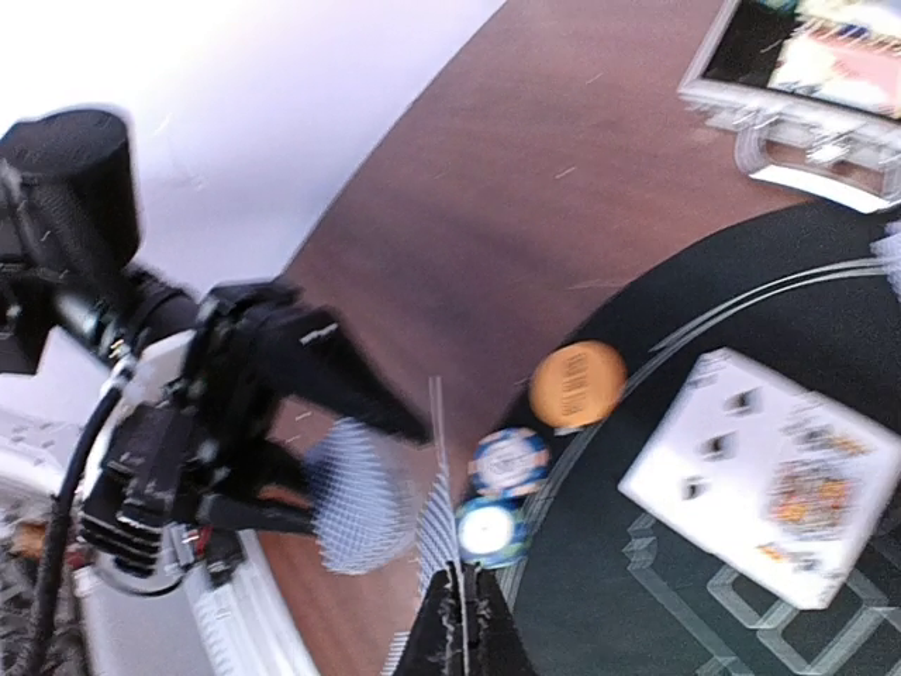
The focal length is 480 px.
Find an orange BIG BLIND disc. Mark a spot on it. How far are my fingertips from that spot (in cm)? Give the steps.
Where the fingertips would meet: at (465, 590), depth ≈ 9.2 cm
Orange BIG BLIND disc: at (580, 380), depth ≈ 26.1 cm
Ahead = object depth - fingertip depth = 26.1 - 9.2 = 16.9 cm
Right of the fingertips ≈ 6.7 cm
Down from the fingertips ≈ -2.8 cm
Distance = √(ahead² + right² + down²) = √(16.9² + 6.7² + (-2.8)²) = 18.4 cm
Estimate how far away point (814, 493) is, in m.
0.17
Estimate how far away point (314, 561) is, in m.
0.33
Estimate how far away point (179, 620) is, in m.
0.40
